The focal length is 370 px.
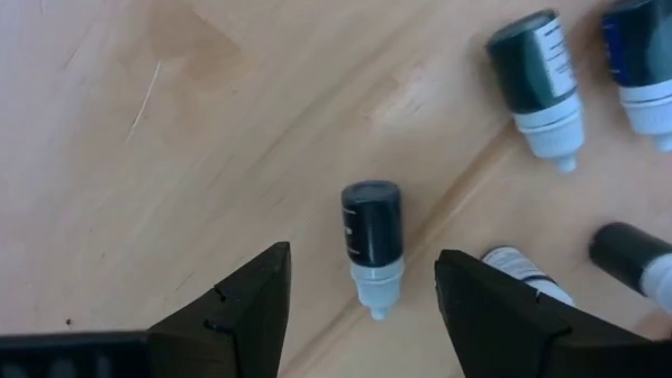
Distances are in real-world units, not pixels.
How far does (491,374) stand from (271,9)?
11.0cm

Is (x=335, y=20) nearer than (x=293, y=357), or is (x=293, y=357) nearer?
(x=335, y=20)

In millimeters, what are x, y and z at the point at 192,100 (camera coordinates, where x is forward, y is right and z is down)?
(113, -45, -27)

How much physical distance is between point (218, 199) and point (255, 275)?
50mm

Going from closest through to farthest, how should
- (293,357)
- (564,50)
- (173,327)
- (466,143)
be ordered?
(173,327), (564,50), (466,143), (293,357)

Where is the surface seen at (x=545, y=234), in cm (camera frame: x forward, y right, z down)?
(13.4, 7.8, 1.7)

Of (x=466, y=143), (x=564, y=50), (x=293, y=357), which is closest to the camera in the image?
(x=564, y=50)

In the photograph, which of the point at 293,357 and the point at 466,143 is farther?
the point at 293,357

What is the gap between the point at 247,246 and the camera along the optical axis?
0.128 meters

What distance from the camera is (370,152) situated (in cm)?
12.1

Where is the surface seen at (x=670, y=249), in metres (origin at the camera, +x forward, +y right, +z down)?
(0.113, 0.105, 0.019)

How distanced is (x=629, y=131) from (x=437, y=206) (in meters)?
0.070

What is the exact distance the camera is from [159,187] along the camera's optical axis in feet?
0.395

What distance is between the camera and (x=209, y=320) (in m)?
0.061

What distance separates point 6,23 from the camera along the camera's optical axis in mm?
104

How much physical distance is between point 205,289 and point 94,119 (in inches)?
2.66

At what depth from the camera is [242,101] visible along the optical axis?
4.50 inches

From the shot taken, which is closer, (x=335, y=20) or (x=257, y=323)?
(x=257, y=323)

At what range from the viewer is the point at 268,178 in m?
0.122

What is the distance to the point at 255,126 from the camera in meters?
0.117

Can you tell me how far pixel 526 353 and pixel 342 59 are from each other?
9.0 centimetres

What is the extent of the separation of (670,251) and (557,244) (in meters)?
0.031

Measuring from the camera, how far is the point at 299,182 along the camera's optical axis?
0.123 meters
